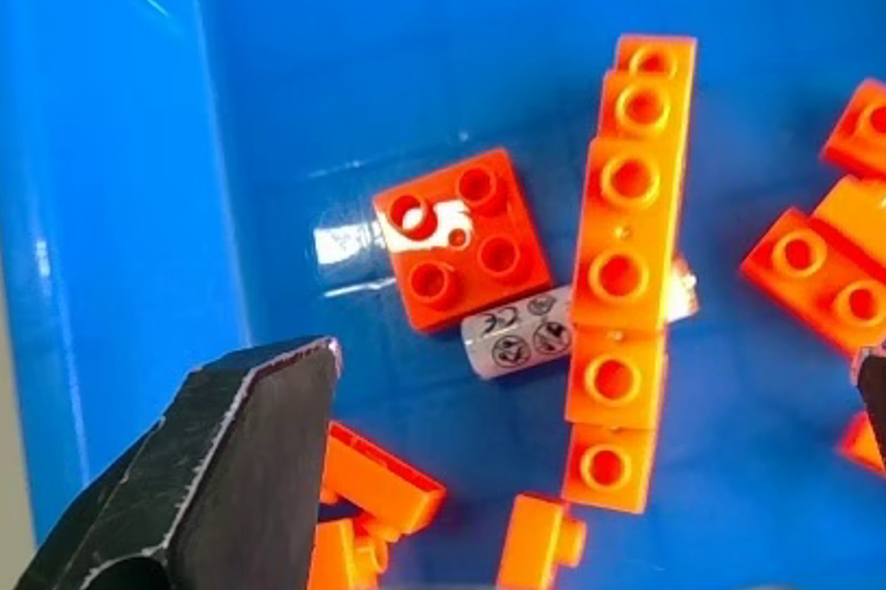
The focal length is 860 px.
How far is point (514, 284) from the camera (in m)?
0.173
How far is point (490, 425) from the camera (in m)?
0.179
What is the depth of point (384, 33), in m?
0.193
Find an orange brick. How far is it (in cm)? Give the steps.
Location: (460, 240)
Edge pixels: (435, 173), (485, 308)
Size in pixels = sqrt((485 - 435)^2 + (308 - 173)^2) = 144 px
Physical size ≈ 3.1 cm
Depth = focal length * physical size / size in pixels = 860 * 3.1 / 144 = 18.5 cm
